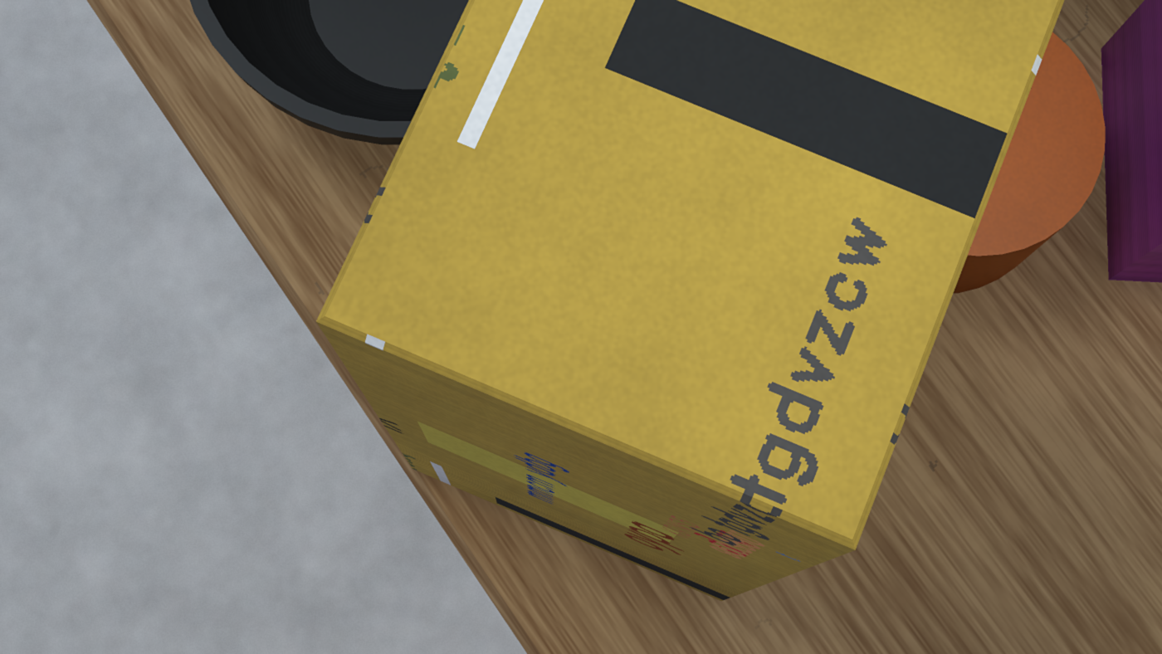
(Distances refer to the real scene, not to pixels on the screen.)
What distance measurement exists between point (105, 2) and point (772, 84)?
18.2cm

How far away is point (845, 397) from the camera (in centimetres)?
16.4

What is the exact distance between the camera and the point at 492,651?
1.036 metres

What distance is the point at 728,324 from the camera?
0.542ft

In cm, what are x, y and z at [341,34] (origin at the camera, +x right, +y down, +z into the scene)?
(-4.7, -5.8, 30.2)

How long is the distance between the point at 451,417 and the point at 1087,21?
0.597 ft

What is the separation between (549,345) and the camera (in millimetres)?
164

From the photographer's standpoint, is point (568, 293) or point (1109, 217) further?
point (1109, 217)

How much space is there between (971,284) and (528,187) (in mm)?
147

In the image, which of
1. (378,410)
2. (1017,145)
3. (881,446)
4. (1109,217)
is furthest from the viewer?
(1109,217)

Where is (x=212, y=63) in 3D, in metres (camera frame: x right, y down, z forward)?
(-0.073, -0.052, 0.304)

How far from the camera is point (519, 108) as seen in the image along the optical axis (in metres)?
0.170

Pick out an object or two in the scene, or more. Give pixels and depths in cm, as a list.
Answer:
- box (681,261): 16.7 cm

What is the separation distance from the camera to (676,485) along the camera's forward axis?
17.0cm

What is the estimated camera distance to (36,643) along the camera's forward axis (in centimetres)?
103.0

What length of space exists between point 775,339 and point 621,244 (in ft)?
0.064

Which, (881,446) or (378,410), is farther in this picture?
(378,410)

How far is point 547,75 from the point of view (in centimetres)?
17.1
